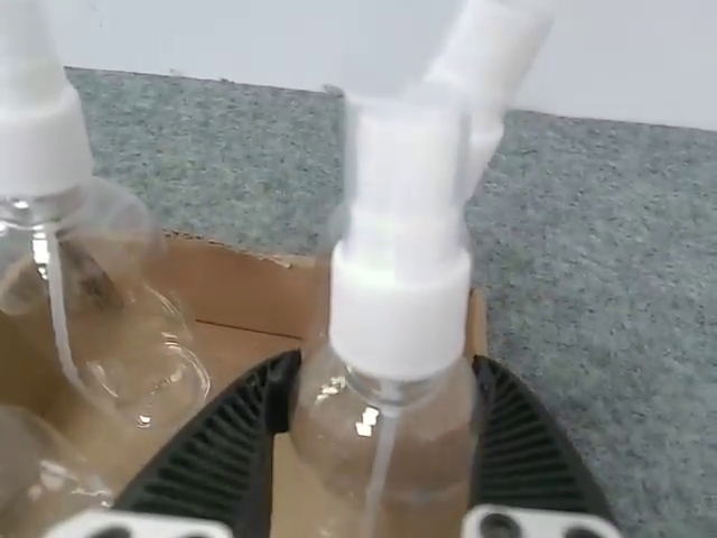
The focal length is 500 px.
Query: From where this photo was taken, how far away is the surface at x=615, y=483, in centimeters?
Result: ~21.8 centimetres
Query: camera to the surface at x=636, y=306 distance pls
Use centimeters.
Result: ~27.9 centimetres
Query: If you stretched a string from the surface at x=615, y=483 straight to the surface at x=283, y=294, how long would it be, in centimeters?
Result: ~16.8 centimetres
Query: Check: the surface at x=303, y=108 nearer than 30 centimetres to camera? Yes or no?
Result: no
